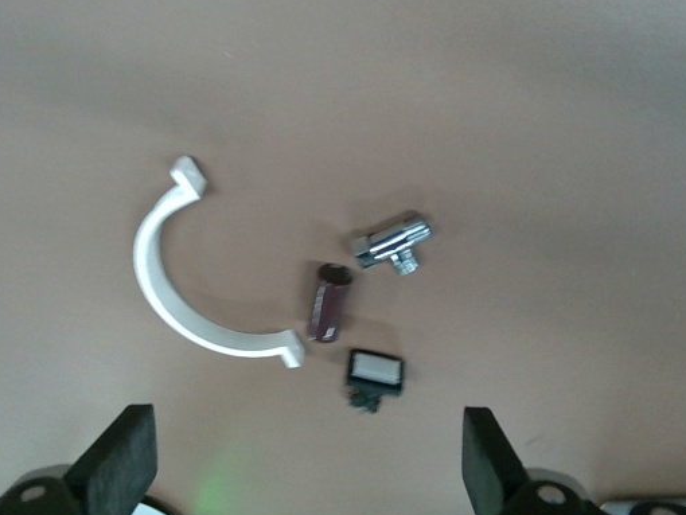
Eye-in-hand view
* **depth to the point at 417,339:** 0.451 metres
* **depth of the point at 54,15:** 0.341 metres
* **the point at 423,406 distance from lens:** 0.491 metres
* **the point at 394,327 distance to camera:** 0.447 metres
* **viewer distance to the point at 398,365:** 0.457 metres
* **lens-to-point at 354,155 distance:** 0.371 metres
